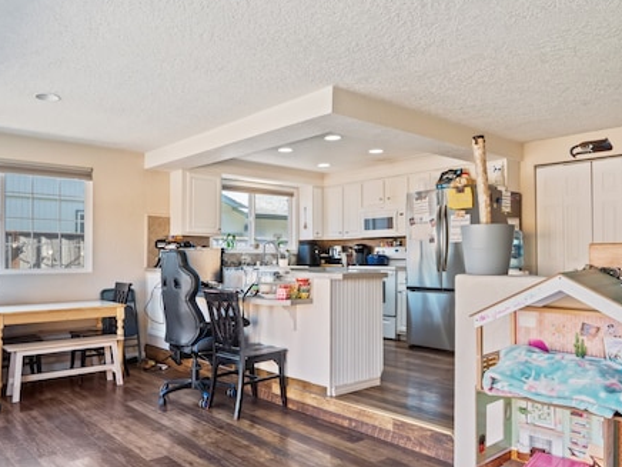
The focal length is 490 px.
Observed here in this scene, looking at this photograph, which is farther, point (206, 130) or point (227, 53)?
point (206, 130)

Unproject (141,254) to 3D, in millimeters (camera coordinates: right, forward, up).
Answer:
(-1970, 5580, -249)

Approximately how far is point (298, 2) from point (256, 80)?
1044 mm

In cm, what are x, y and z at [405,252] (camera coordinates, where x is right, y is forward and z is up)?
(118, 639, -24)

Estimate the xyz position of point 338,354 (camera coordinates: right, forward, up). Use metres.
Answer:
(0.20, 3.65, -0.90)

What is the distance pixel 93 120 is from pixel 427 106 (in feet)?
9.33

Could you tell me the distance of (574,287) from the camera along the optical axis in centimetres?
157

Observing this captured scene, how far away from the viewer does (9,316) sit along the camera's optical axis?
3883 millimetres

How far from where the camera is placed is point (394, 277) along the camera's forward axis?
634 centimetres

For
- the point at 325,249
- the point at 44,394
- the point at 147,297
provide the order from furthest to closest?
1. the point at 325,249
2. the point at 147,297
3. the point at 44,394

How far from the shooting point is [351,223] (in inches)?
280

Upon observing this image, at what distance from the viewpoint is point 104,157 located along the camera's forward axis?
5.34 metres

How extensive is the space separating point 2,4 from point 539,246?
516 cm

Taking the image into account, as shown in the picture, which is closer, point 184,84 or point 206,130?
point 184,84

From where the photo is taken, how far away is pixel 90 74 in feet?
10.6

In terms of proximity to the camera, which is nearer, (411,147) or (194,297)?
(194,297)

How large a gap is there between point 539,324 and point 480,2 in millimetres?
1532

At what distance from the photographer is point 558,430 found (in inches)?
75.5

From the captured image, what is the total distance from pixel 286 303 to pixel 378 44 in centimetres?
182

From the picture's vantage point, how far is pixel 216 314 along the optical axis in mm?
3579

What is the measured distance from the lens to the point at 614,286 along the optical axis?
1658mm

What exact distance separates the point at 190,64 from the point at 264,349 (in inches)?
81.6

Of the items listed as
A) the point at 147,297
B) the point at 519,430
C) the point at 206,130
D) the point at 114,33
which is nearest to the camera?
the point at 519,430
